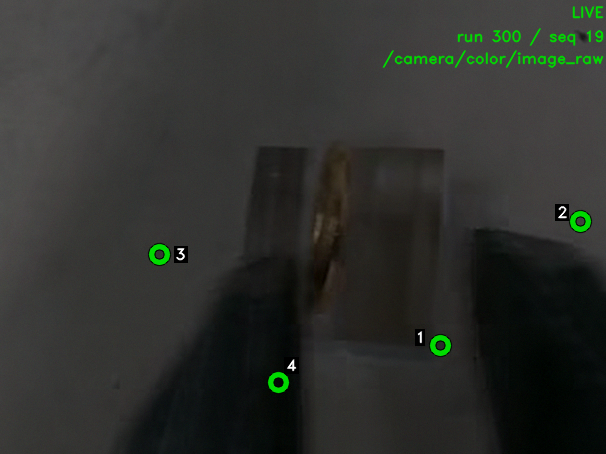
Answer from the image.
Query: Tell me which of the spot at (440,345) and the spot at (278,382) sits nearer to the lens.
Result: spot at (278,382)
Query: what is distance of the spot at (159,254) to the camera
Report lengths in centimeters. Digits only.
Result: 12.5
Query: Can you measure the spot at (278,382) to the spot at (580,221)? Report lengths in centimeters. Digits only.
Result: 6.0
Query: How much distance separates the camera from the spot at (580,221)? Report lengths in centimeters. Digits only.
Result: 11.5
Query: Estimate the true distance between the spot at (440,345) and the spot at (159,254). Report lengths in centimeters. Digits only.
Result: 4.5
